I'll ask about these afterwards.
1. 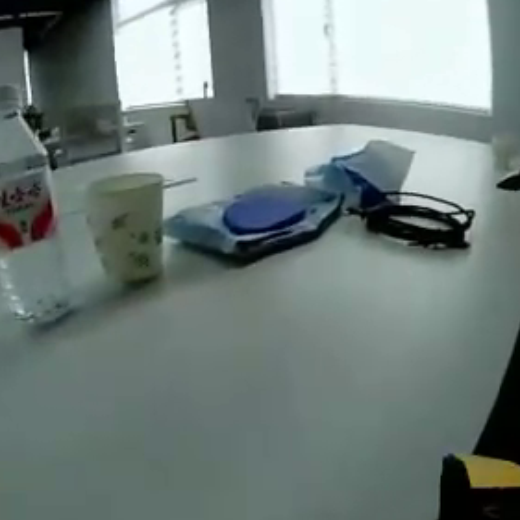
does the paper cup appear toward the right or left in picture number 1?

Left.

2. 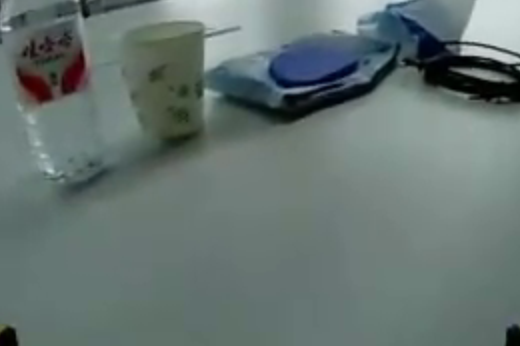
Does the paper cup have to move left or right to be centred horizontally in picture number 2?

Right.

